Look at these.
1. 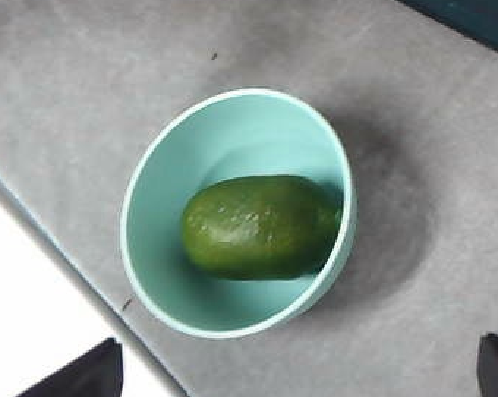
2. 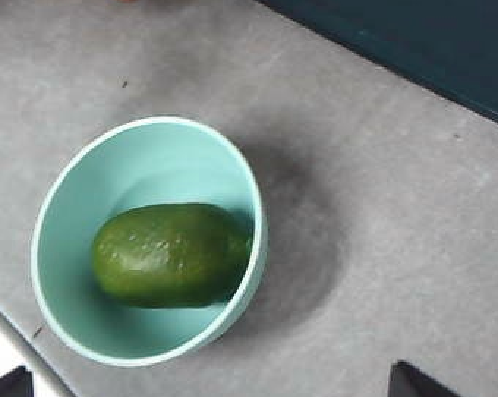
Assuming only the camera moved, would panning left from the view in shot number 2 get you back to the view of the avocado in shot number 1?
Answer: yes
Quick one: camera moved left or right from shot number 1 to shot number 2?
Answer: right
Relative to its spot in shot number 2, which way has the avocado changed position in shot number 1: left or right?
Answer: right
